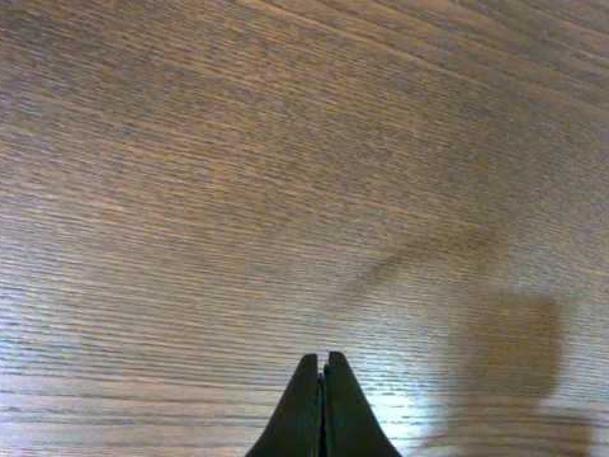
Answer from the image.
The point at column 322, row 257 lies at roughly 6 inches from the camera.
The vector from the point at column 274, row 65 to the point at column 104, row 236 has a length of 3 inches.
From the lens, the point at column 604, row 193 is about 7 inches away.
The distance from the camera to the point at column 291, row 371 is 7 inches.
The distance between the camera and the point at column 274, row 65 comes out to 6 inches.
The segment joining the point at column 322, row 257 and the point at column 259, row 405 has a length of 3 inches.
